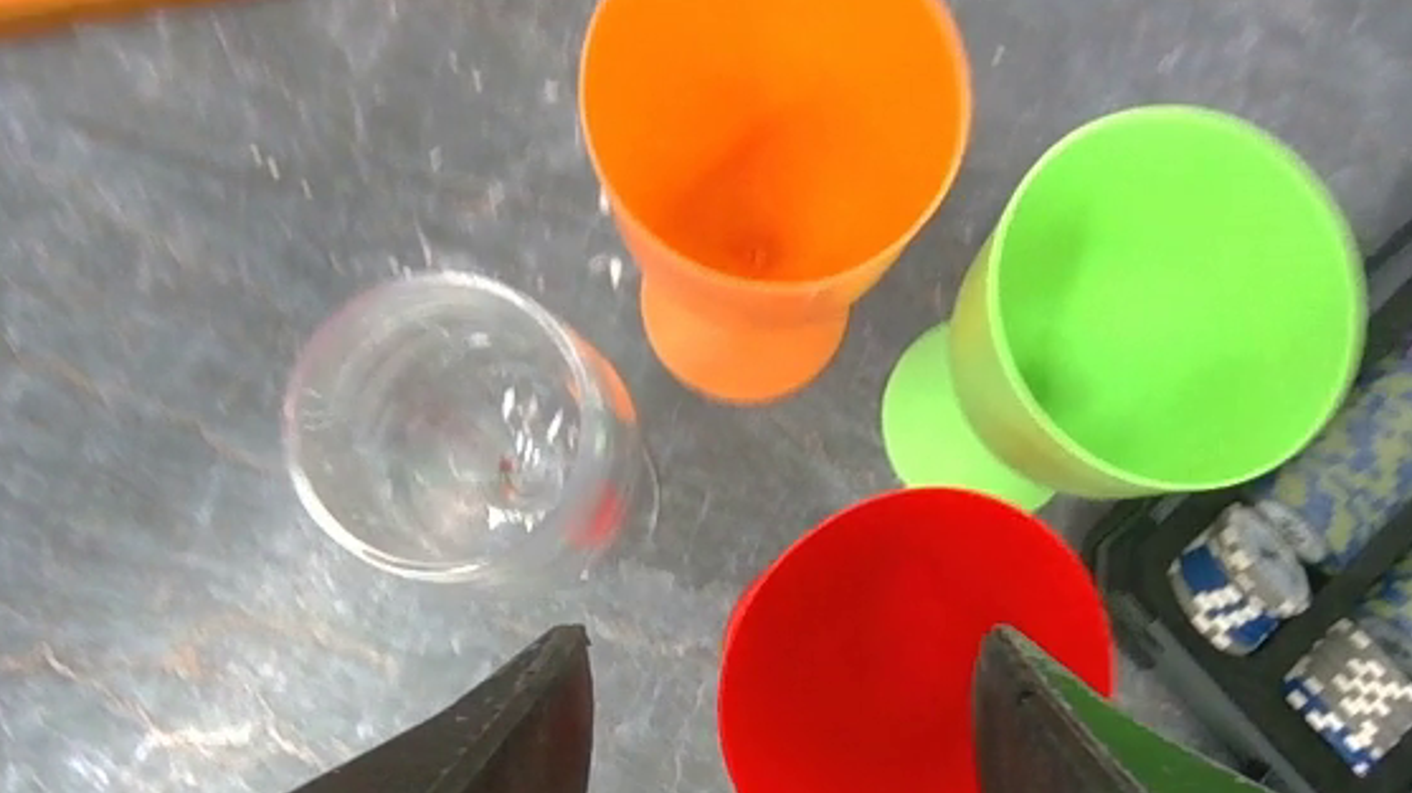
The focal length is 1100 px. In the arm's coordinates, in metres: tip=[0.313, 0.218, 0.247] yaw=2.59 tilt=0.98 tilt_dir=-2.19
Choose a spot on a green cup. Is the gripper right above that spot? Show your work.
Green cup: pixel (1136, 366)
Going straight down, the gripper lands at: (751, 638)
Error right in the picture ≈ 0.117 m
Error up in the picture ≈ 0.078 m
Picture right, in the arm's axes = (cos(yaw), sin(yaw)) = (cos(2.59), sin(2.59)) = (-0.852, 0.524)
Picture up, in the arm's axes = (-sin(yaw), cos(yaw)) = (-0.524, -0.852)
Move = error right × picture right + error up × picture up = 0.117 × (-0.852, 0.524) + 0.078 × (-0.524, -0.852) = (-0.141, -0.005) m
Goal = tip + move = (0.313, 0.218) + (-0.141, -0.005) = (0.172, 0.213) m
Length of the move = √((-0.141)² + (-0.005)²) = 0.141 m
Lined up (within 0.02 m)? 0.141 ≥ 0.02, so no
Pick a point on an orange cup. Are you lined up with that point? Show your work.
Orange cup: pixel (771, 49)
Going straight down, the gripper lands at: (751, 638)
Error right in the picture ≈ 0.008 m
Error up in the picture ≈ 0.146 m
Picture right, in the arm's axes = (cos(yaw), sin(yaw)) = (cos(2.59), sin(2.59)) = (-0.852, 0.524)
Picture up, in the arm's axes = (-sin(yaw), cos(yaw)) = (-0.524, -0.852)
Move = error right × picture right + error up × picture up = 0.008 × (-0.852, 0.524) + 0.146 × (-0.524, -0.852) = (-0.083, -0.120) m
Goal = tip + move = (0.313, 0.218) + (-0.083, -0.120) = (0.230, 0.098) m
Length of the move = √((-0.083)² + (-0.120)²) = 0.146 m
Lined up (within 0.02 m)? 0.146 ≥ 0.02, so no
